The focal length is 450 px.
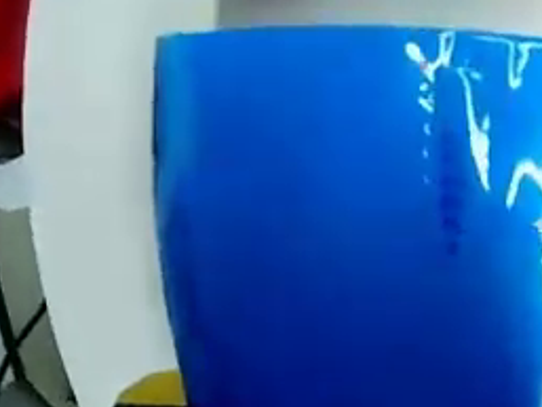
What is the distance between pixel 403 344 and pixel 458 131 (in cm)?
3.1

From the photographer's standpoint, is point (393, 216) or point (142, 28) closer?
point (393, 216)

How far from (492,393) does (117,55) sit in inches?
8.42

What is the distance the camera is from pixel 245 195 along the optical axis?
6.4 centimetres

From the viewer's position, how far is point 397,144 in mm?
58

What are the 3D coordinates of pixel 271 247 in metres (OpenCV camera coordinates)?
(0.000, 0.006, 0.064)

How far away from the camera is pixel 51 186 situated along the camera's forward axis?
229mm

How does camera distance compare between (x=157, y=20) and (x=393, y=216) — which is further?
(x=157, y=20)

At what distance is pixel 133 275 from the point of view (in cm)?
21.7

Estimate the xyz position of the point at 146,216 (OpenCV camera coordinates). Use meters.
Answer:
(-0.061, 0.006, 0.210)

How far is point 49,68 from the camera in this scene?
223 mm

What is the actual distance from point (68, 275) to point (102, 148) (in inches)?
2.91

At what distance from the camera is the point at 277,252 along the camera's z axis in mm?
63

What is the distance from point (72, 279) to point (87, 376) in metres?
0.060

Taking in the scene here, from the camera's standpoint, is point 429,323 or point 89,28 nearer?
point 429,323

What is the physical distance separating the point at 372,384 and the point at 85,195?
0.199 meters

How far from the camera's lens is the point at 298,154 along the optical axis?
0.062 m

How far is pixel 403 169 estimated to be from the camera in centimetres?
5.8

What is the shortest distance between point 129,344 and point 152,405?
14.7 cm

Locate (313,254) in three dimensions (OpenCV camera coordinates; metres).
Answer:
(0.006, 0.007, 0.062)

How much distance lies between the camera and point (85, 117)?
0.217 metres
